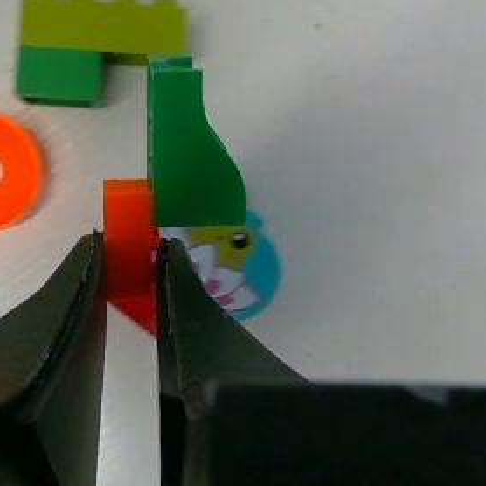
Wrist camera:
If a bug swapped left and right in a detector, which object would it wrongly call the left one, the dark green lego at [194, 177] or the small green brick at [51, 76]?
the dark green lego

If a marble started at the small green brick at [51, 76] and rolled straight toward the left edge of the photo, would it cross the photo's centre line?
no

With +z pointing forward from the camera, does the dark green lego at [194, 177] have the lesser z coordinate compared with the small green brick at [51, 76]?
yes

